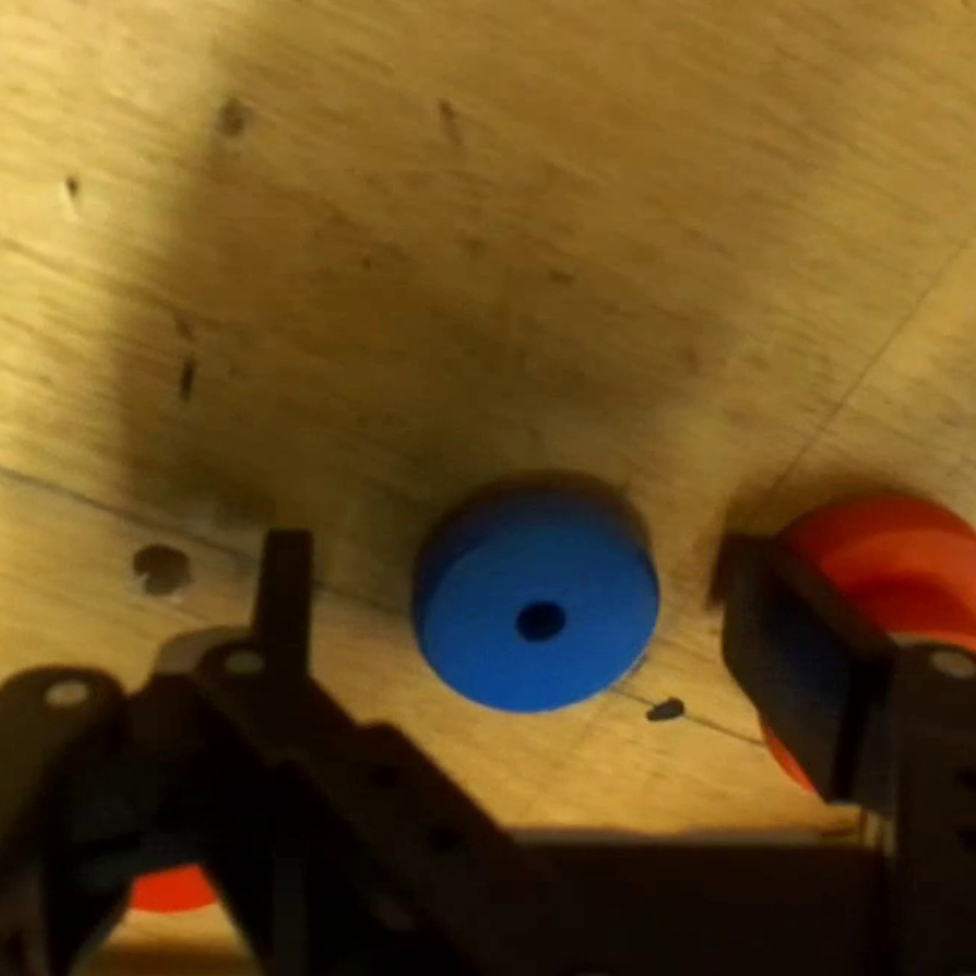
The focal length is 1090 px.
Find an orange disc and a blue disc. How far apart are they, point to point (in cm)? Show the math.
Orange disc: pixel (181, 899), depth ≈ 18.8 cm
Blue disc: pixel (537, 585), depth ≈ 15.2 cm
Difference across the image ≈ 8.0 cm
Depth difference = 18.8 − 15.2 = 3.6 cm
Distance = √(difference across the image² + depth difference²) = √(8.0² + 3.6²) = 8.8 cm
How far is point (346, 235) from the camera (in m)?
0.14
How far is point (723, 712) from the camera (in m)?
0.18
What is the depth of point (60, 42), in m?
0.13
